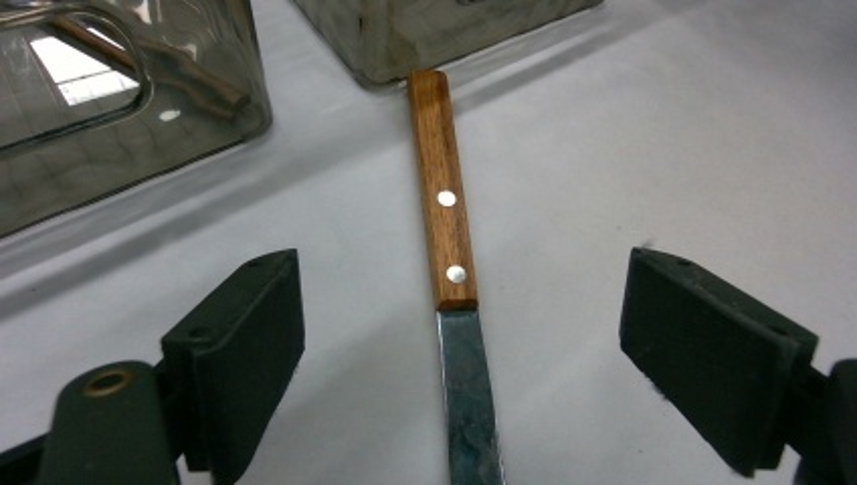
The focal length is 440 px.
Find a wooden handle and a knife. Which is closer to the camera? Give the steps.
Wooden handle: pixel (445, 209), depth ≈ 14.4 cm
Knife: pixel (467, 401), depth ≈ 12.2 cm
Compare the depths: 12.2 < 14.4
Answer: knife
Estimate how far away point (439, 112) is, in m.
0.162
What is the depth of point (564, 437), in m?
0.126
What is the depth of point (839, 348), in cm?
15.3
